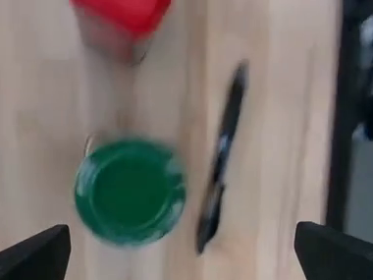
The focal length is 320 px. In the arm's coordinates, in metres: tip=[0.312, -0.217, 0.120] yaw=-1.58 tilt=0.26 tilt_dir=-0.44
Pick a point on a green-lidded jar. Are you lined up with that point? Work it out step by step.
Green-lidded jar: pixel (130, 191)
Spot straight below the gripper: (169, 221)
Offset right in the image ≈ -0.016 m
Offset up in the image ≈ 0.012 m
Image right, in the arm's axes = (cos(yaw), sin(yaw)) = (cos(-1.58), sin(-1.58)) = (-0.009, -1.000)
Image up, in the arm's axes = (-sin(yaw), cos(yaw)) = (1.000, -0.009)
Move = offset right · image right + offset up · image up = -0.016 · (-0.009, -1.000) + 0.012 · (1.000, -0.009) = (0.012, 0.016) m
New position = tip + move = (0.312, -0.217) + (0.012, 0.016) = (0.324, -0.201) m
Distance to move = √(0.012² + 0.016²) = 0.02000 m
Lined up (within 0.02 m)? 0.02000 ≥ 0.02, so no
